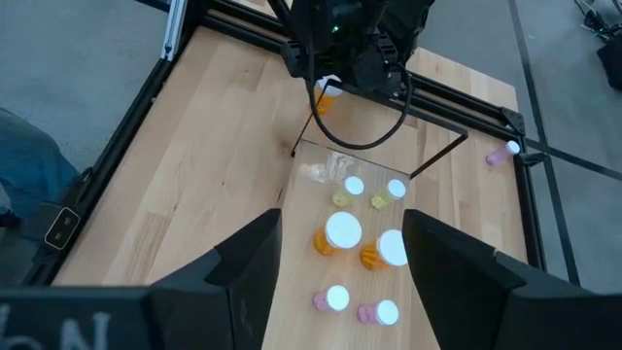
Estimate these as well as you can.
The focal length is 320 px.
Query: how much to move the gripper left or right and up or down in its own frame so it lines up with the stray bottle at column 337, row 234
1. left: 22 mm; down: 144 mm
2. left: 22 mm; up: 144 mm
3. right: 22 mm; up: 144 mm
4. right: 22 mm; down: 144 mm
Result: 4.
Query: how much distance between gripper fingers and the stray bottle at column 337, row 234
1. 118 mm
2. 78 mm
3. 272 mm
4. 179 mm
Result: 3.
